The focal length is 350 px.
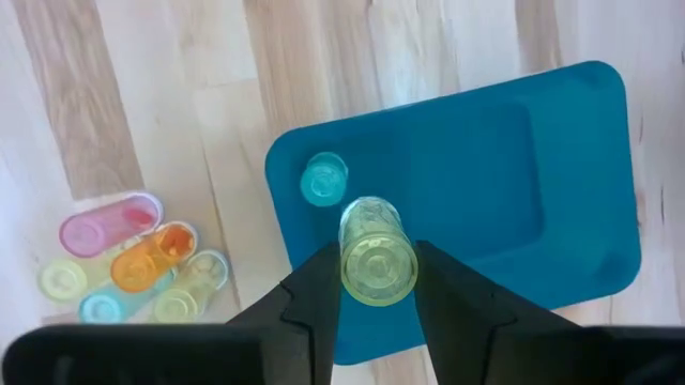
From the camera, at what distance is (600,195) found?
203mm

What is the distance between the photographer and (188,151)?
0.23m

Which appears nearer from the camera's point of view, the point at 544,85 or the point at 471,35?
the point at 544,85

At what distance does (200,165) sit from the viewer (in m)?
0.23

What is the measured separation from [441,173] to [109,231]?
0.20m

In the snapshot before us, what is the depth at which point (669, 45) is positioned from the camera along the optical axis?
0.797 feet

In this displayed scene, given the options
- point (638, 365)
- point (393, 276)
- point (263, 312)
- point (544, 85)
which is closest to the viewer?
point (638, 365)

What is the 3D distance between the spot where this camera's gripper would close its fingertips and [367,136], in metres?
0.14

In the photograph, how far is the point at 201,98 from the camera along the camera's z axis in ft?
0.73

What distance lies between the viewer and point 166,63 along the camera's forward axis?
217 millimetres

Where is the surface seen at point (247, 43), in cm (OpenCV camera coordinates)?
(-6.1, -9.6, 21.9)

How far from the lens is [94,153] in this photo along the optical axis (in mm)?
222

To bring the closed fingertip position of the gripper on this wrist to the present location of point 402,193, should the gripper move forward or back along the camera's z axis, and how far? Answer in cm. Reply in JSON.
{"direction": "forward", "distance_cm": 13.2}

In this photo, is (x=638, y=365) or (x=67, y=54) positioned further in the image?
(x=67, y=54)

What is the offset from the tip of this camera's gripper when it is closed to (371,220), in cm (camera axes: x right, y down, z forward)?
(-0.2, -1.0, 0.5)

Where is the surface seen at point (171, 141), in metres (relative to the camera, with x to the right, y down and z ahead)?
(-0.112, -0.034, 0.224)

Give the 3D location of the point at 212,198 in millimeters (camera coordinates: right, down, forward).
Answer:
(-88, 2, 232)

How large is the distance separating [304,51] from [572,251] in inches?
8.54

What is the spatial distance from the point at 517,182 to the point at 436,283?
0.19 m

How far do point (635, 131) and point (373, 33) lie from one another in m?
0.20

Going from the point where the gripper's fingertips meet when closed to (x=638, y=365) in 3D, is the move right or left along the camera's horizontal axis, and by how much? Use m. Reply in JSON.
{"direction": "right", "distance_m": 0.021}

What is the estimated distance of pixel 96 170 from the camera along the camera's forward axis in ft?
0.73

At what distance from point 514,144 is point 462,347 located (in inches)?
8.15

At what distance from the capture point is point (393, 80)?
9.08 inches

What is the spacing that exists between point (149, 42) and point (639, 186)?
0.35 m

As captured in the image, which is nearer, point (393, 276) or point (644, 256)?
point (393, 276)

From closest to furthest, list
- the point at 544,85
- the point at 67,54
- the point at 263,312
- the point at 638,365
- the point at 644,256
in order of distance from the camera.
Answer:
the point at 638,365 → the point at 263,312 → the point at 544,85 → the point at 67,54 → the point at 644,256
